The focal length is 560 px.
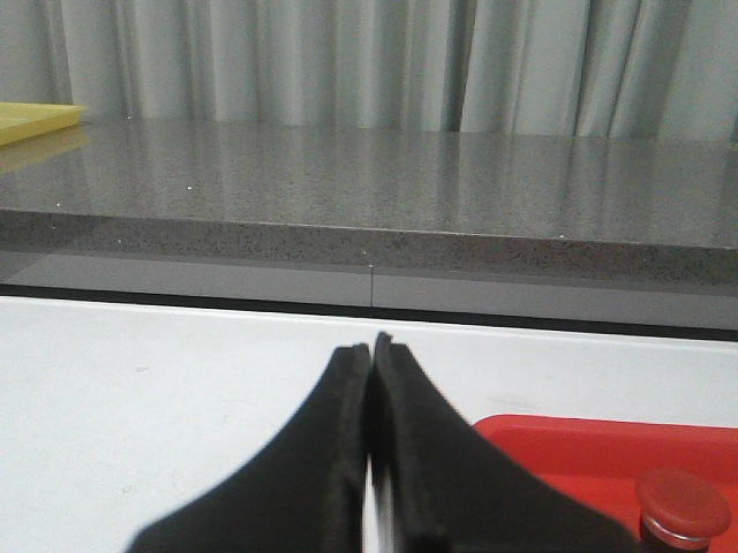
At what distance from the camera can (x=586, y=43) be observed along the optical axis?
3.477 feet

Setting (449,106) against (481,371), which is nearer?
(481,371)

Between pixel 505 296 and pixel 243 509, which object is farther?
pixel 505 296

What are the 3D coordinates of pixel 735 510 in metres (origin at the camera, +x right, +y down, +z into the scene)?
(0.224, 0.160, 0.348)

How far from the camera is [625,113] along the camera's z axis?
1083 millimetres

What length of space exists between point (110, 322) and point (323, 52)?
29.32 inches

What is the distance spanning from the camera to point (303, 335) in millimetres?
539

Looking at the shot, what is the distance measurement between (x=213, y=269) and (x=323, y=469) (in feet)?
1.727

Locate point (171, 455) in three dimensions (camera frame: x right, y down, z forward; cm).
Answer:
(-13.5, 13.9, 38.6)

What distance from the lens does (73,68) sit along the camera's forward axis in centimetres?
111.4

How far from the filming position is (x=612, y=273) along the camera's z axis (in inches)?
20.85

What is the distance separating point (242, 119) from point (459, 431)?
114.3 centimetres

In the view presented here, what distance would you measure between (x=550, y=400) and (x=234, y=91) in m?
0.905

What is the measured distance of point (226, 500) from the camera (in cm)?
6.6

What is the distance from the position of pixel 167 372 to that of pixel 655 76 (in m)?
1.035

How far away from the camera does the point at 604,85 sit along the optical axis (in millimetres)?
1068

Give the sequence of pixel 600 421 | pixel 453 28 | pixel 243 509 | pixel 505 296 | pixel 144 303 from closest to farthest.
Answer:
pixel 243 509 → pixel 600 421 → pixel 505 296 → pixel 144 303 → pixel 453 28

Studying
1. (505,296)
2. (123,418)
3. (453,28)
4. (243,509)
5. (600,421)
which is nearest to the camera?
(243,509)

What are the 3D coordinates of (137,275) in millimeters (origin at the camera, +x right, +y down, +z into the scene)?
(-240, 26, 587)

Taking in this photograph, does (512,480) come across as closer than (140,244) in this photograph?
Yes

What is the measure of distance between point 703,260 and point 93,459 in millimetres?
519

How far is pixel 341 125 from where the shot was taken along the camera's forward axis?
1166 millimetres

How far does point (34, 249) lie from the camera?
584mm
